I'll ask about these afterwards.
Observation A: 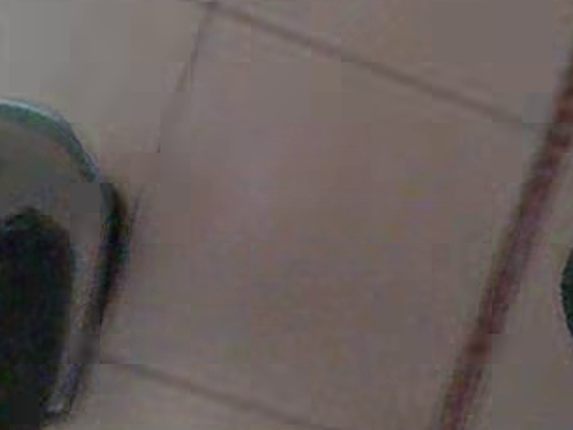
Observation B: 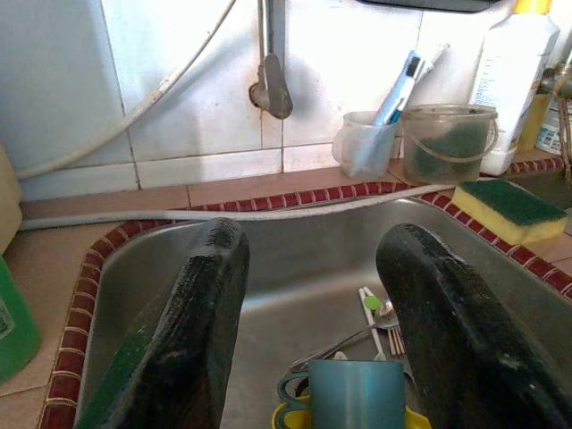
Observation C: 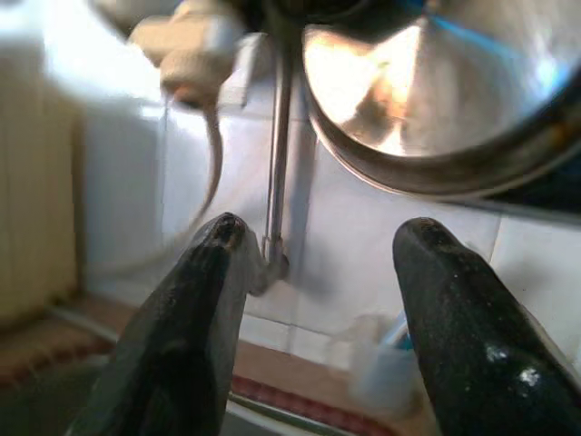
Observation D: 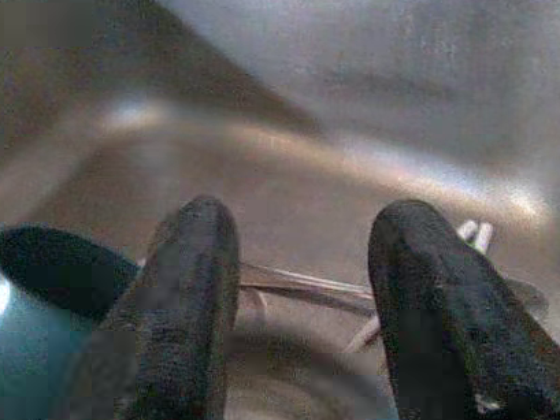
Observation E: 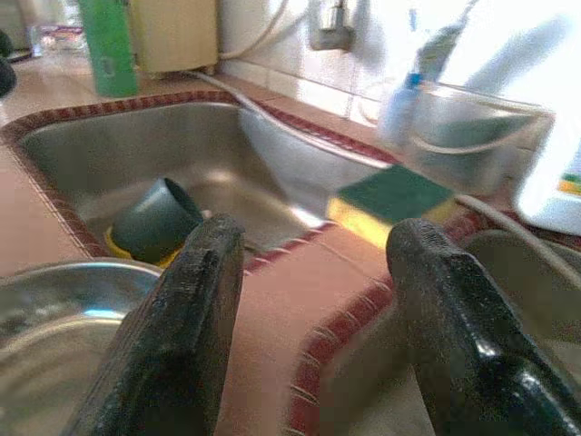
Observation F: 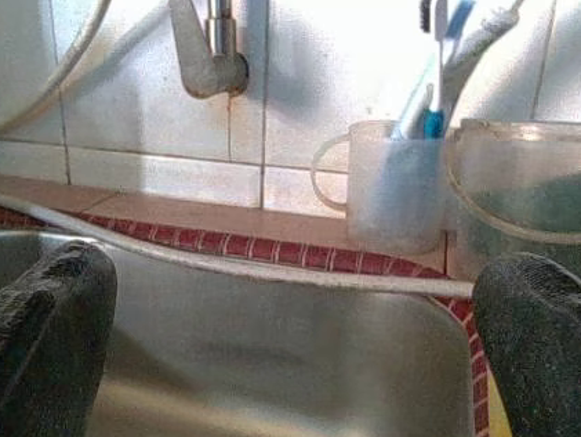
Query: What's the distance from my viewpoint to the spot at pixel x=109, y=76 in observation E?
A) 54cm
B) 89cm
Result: A
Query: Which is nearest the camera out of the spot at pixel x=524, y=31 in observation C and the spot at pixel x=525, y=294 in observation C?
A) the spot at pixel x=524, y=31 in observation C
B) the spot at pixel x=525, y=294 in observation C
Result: A
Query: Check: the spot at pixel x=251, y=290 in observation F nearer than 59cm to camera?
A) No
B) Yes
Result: B
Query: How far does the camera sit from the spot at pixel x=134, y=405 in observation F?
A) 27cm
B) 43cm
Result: B
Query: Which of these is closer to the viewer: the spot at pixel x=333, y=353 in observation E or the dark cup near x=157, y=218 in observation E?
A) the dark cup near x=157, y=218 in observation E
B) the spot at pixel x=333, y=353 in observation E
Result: B
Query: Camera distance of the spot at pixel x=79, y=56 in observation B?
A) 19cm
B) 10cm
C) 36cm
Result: C
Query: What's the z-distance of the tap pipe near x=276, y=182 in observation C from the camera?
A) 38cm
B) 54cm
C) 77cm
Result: A
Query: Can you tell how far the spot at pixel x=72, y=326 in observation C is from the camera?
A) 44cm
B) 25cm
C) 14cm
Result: A
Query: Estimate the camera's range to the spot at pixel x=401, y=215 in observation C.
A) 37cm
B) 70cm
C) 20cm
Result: A
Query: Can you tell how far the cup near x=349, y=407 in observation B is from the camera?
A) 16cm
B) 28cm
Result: B
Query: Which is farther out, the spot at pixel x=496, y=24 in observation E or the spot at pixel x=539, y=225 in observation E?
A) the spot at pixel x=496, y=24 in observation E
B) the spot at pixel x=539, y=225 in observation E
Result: A
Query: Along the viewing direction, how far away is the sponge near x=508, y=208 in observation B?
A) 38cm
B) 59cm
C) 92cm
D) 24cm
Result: A
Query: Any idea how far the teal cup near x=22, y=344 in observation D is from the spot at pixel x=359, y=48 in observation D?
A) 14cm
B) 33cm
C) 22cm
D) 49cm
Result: C
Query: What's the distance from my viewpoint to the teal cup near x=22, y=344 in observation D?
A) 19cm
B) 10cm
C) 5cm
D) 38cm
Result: A
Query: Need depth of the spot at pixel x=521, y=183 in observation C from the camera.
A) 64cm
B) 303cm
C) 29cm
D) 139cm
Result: C
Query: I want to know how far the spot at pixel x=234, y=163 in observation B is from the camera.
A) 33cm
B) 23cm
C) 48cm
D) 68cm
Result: C
